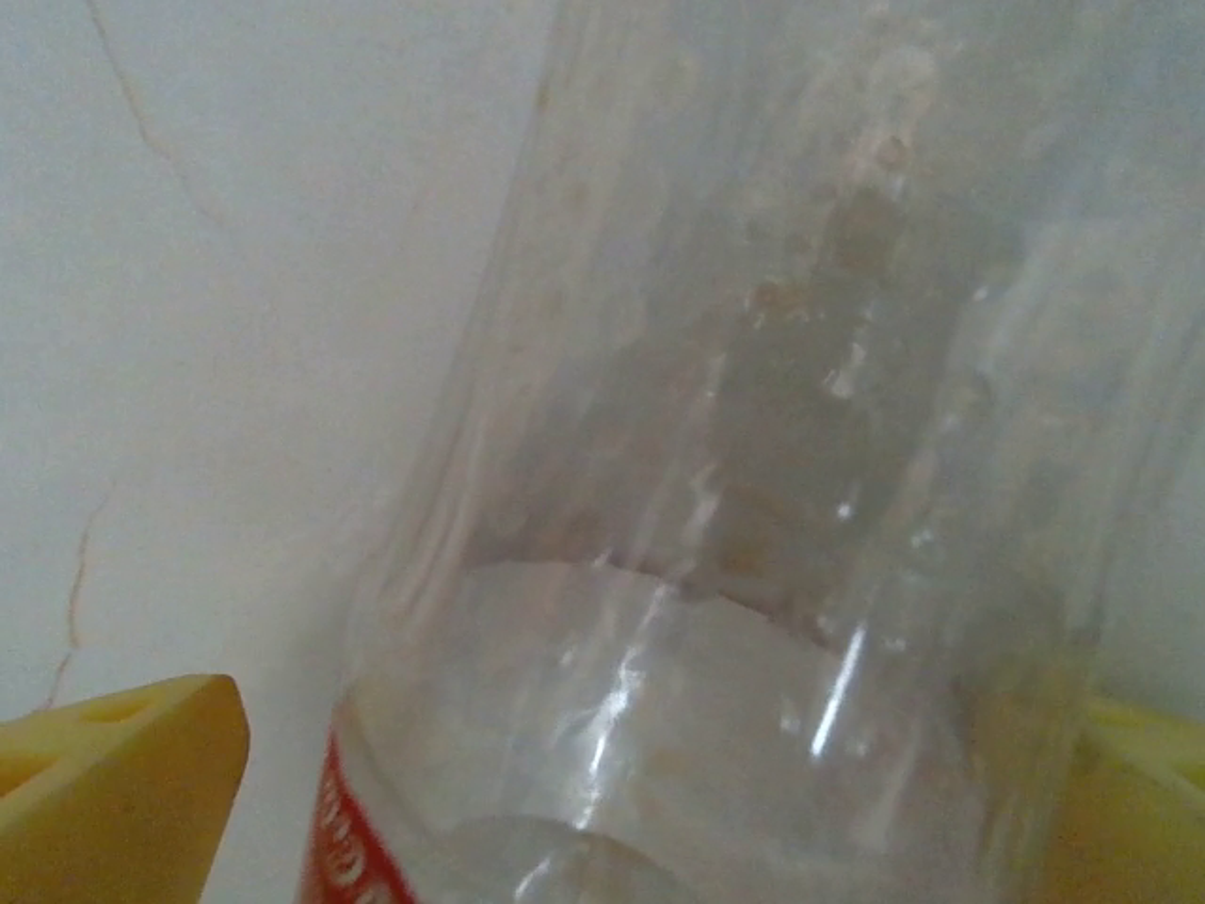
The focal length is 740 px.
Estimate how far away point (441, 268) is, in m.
0.100
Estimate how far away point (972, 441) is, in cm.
8.8
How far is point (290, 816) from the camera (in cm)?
12.9
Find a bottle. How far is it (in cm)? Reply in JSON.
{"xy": [818, 409], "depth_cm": 9.0}
